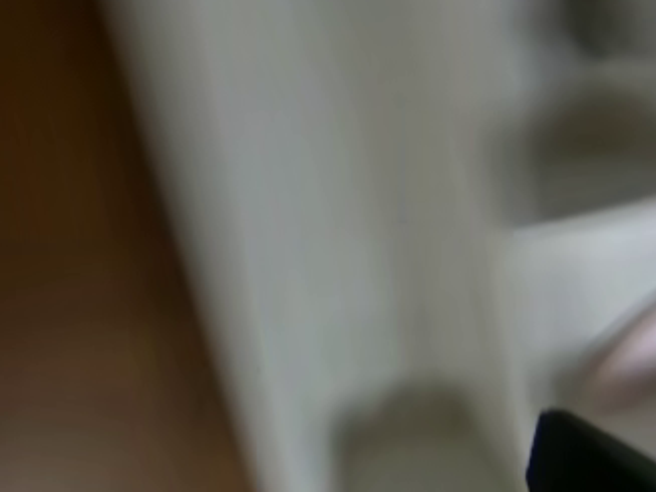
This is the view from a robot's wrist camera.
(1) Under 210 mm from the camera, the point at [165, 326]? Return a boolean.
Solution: false
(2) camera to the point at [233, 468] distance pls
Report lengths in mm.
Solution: 285 mm
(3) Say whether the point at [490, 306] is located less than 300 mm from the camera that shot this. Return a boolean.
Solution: true
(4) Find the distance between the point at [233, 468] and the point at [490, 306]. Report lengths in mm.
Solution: 132 mm
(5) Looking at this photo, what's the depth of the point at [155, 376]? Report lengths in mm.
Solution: 274 mm
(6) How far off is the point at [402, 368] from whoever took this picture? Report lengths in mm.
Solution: 278 mm
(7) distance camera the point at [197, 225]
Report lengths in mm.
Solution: 260 mm
